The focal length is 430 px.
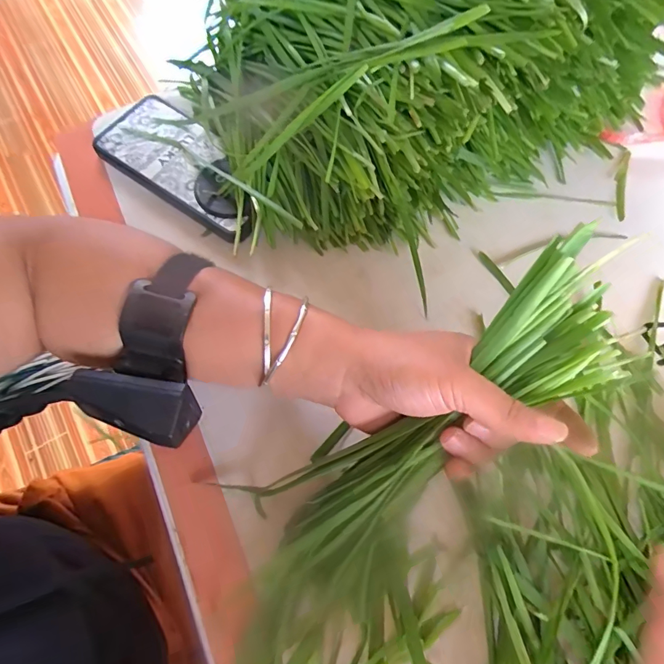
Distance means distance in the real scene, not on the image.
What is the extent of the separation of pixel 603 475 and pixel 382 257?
21.2 cm

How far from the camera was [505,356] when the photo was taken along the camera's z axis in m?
0.22

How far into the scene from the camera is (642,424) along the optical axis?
0.959ft

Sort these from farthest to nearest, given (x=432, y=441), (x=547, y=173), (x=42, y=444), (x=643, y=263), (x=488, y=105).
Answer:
(x=42, y=444) > (x=547, y=173) > (x=643, y=263) > (x=488, y=105) > (x=432, y=441)

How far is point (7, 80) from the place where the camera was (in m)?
1.30

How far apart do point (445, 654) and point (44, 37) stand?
1768 mm

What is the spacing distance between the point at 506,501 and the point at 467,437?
0.244 feet

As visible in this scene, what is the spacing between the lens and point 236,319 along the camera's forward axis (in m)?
0.24

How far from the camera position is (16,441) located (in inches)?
36.32

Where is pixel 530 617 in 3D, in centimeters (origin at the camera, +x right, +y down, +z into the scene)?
(11.1, 16.0, 24.0)

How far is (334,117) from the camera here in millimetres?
293

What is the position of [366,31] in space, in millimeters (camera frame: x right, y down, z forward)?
(24, -204, 290)

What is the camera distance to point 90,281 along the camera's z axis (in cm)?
23.9

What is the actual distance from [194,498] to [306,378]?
113 millimetres

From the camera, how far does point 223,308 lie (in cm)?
23.9

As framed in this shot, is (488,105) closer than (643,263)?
Yes

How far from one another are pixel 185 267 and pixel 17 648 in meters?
0.20

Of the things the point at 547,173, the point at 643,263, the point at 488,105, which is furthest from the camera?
the point at 547,173

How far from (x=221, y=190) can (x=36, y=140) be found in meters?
1.18

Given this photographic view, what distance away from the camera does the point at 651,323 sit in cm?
32.2

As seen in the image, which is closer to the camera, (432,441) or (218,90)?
(432,441)

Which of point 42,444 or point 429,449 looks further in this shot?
point 42,444

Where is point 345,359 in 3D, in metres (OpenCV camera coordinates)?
(0.007, 0.015, 0.230)
